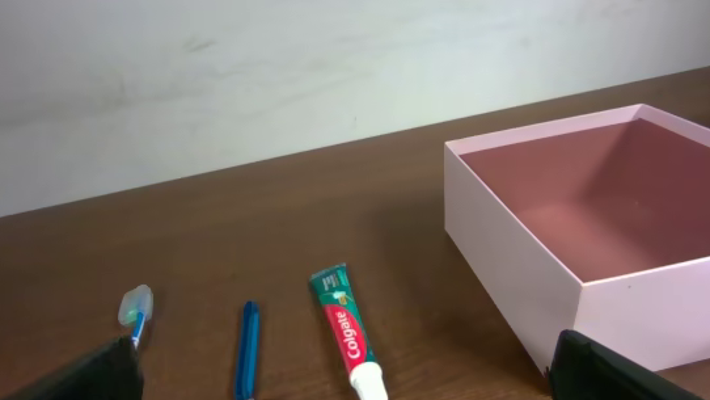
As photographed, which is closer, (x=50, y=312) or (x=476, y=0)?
(x=50, y=312)

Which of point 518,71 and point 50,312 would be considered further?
point 518,71

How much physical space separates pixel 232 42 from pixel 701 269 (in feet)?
1.686

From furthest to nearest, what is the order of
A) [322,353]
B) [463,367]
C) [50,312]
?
[50,312] → [322,353] → [463,367]

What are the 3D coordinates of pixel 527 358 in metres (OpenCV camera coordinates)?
(0.116, 0.107, 0.285)

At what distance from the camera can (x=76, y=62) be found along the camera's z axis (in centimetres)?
50.3

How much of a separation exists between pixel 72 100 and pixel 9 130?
88 mm

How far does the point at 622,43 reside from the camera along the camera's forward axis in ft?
2.181

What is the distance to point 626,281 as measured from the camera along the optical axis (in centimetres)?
21.5

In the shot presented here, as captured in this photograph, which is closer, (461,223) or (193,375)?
(193,375)

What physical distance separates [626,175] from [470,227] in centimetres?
18.1

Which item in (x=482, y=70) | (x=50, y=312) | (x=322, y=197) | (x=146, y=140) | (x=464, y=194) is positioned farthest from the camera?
(x=482, y=70)

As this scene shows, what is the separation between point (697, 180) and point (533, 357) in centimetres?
20.4

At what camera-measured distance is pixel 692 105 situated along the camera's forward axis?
597 millimetres

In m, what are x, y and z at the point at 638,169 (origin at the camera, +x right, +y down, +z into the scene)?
(0.262, -0.028, 0.393)

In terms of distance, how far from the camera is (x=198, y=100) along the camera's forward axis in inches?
21.92

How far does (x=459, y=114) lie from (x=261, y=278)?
41.7cm

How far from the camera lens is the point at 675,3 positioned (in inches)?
25.64

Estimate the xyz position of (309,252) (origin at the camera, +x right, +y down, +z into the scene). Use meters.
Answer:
(-0.044, 0.052, 0.417)

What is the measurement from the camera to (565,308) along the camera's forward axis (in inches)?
9.13

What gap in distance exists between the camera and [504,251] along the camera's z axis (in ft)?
0.958

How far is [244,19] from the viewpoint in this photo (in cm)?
52.4

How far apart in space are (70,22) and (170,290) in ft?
1.114
